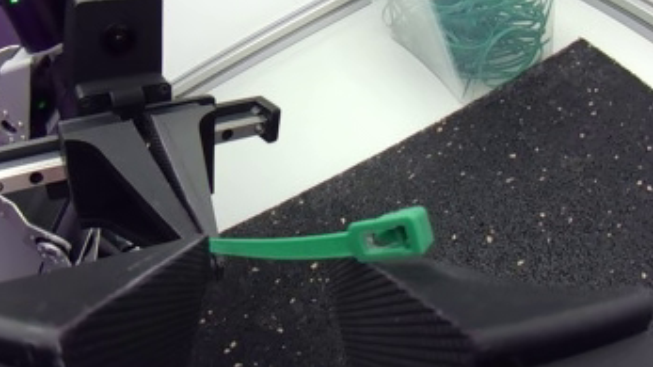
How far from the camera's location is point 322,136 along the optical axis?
532mm

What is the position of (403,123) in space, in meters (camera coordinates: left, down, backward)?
(-0.090, -0.068, -0.489)

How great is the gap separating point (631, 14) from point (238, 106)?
1.680ft

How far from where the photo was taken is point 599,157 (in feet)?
1.116

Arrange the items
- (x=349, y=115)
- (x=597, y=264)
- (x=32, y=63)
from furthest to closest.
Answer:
(x=349, y=115)
(x=597, y=264)
(x=32, y=63)

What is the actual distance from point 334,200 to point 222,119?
237mm

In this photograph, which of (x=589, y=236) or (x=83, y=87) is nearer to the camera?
(x=83, y=87)

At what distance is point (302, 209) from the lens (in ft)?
1.474

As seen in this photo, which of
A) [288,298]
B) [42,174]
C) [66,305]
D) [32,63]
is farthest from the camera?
[288,298]

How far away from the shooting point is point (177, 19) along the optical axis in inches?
26.16

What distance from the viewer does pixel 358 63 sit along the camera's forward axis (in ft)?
1.977

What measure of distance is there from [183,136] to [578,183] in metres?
0.331

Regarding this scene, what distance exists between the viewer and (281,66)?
67.9 cm

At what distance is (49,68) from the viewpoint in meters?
0.214

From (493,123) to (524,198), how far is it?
0.327ft

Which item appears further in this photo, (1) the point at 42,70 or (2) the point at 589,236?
(2) the point at 589,236

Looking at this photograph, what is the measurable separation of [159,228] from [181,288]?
67mm

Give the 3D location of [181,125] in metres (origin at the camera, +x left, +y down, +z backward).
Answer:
(0.061, -0.024, -0.173)

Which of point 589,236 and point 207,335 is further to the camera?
point 207,335

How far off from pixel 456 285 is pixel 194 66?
74.4cm

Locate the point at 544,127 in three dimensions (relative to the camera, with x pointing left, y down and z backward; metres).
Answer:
(-0.220, -0.050, -0.387)

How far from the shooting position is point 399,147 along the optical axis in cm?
45.0

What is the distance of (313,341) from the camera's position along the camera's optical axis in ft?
1.143
